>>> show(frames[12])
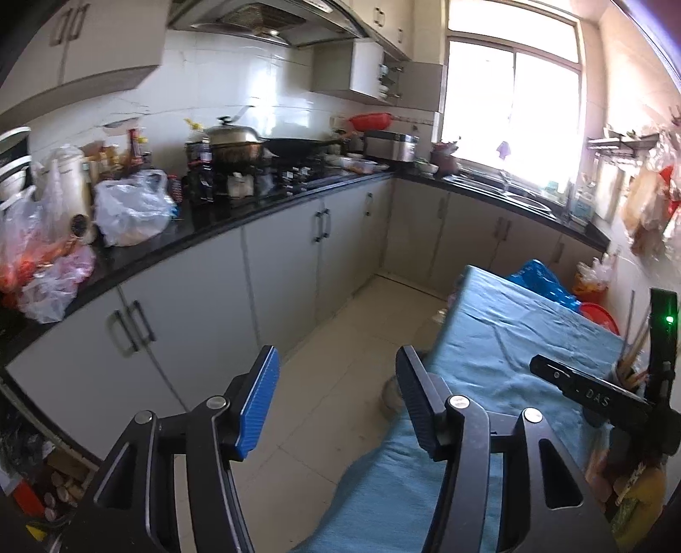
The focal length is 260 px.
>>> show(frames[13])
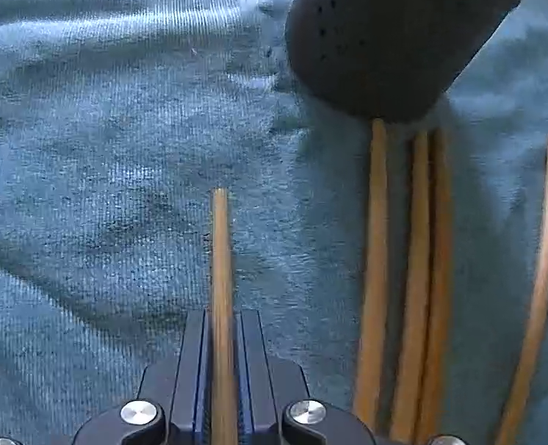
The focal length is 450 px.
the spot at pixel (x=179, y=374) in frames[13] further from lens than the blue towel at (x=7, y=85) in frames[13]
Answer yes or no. no
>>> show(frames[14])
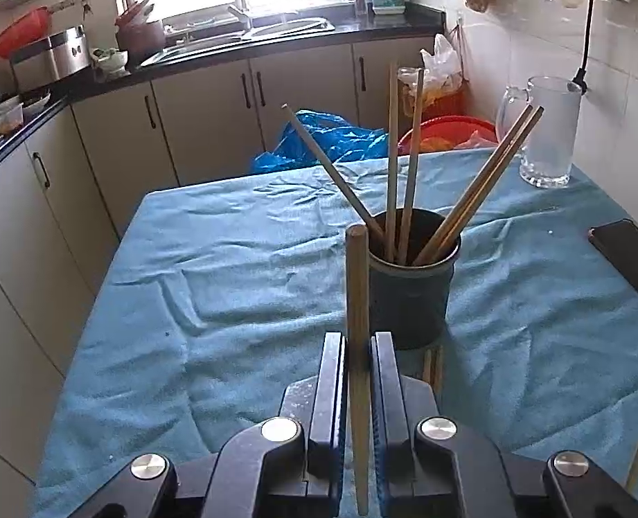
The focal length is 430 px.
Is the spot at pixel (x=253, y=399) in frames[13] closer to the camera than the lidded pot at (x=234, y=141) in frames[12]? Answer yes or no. yes
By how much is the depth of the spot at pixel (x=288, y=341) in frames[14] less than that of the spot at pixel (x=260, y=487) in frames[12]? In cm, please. 30.3 cm
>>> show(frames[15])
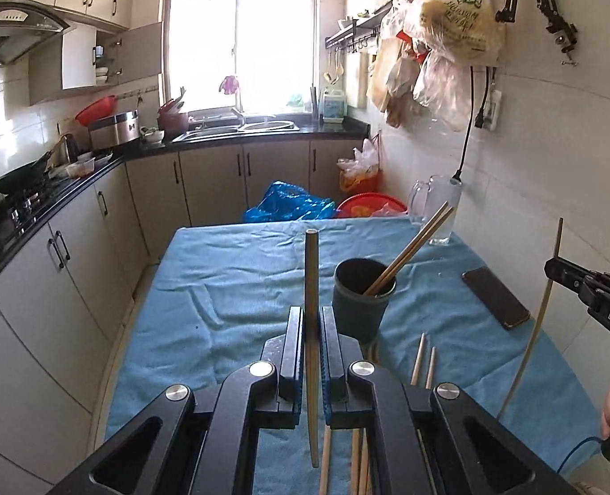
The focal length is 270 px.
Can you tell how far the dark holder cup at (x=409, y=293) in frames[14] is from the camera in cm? 32.8 cm
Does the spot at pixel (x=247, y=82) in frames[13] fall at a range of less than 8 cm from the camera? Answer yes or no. no
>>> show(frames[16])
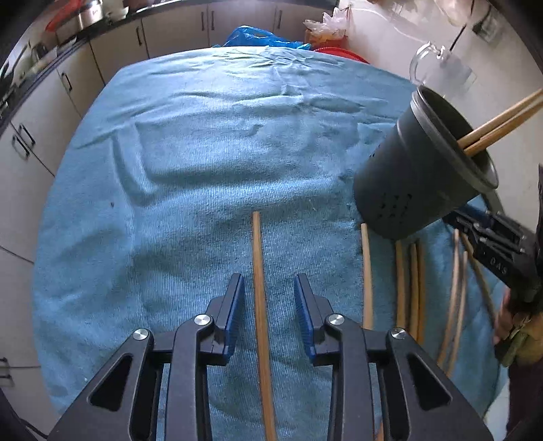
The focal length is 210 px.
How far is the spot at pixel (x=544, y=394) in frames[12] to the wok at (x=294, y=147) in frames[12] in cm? 125.7 cm
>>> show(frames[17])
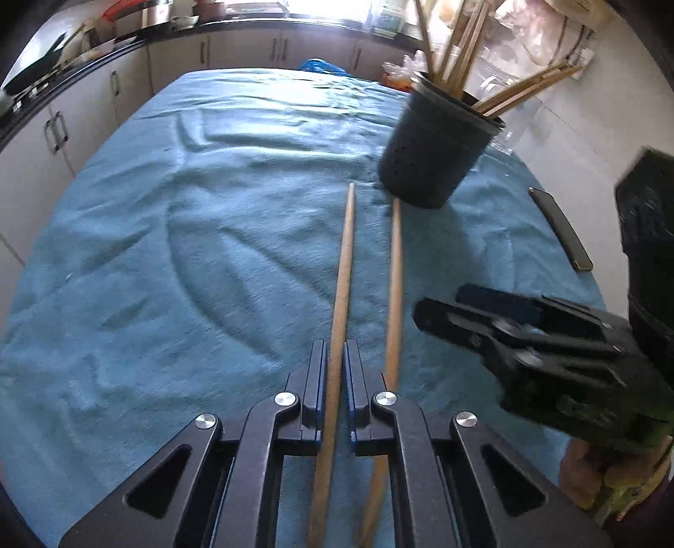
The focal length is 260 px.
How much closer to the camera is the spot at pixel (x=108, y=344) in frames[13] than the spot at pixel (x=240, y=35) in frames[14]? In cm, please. 142.4 cm
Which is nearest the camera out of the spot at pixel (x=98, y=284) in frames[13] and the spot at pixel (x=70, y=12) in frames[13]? the spot at pixel (x=98, y=284) in frames[13]
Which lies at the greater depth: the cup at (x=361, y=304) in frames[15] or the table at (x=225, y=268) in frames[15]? the table
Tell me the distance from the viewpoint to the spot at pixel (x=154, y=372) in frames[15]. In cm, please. 30.9 cm
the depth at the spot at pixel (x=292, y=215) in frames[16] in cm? 15.2 cm
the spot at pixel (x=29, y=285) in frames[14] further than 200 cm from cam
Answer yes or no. no
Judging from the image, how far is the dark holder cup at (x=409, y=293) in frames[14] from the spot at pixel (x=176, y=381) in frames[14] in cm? 22.6 cm
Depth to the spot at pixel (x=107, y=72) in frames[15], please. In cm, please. 129.8 cm
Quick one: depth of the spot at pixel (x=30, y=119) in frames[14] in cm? 113.3 cm
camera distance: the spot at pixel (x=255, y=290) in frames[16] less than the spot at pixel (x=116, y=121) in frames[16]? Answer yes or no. yes
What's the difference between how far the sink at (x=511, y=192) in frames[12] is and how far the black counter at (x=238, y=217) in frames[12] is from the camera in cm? 83.6 cm
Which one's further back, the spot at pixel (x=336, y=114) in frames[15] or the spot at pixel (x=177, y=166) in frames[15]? the spot at pixel (x=336, y=114) in frames[15]
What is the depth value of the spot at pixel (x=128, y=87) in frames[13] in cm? 16.1 cm
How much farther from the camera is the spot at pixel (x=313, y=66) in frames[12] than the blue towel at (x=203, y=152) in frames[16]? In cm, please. 105.6 cm
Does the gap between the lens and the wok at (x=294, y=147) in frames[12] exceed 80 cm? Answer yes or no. yes
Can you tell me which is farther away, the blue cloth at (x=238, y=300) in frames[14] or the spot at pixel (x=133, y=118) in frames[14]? the spot at pixel (x=133, y=118) in frames[14]
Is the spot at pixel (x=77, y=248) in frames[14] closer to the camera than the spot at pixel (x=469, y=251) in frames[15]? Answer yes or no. no
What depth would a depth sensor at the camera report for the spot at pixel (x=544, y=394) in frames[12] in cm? 30.8 cm
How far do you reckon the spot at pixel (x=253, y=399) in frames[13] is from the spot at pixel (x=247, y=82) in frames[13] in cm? 12.8 cm
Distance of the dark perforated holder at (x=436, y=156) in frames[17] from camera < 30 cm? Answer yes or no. yes
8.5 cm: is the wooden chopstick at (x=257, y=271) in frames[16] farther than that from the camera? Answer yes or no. yes
